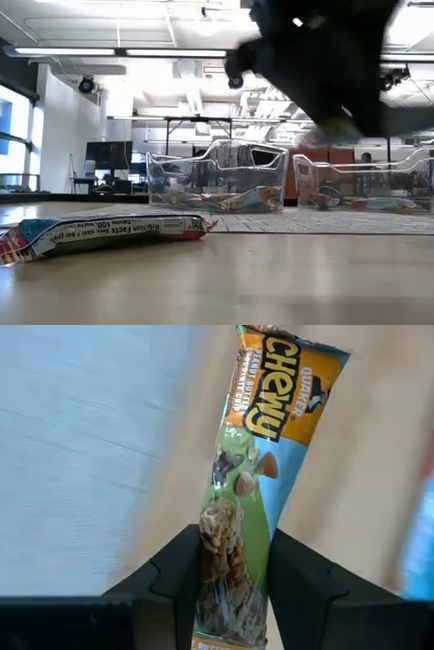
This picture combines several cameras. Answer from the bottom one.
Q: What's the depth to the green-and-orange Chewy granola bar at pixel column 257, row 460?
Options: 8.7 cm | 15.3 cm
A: 8.7 cm
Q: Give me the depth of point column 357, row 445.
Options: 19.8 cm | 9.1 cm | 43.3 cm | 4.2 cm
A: 19.8 cm
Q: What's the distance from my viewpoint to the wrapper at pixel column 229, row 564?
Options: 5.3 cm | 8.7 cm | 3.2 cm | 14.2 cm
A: 8.7 cm
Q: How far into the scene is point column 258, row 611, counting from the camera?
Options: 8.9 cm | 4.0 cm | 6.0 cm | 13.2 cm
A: 8.9 cm
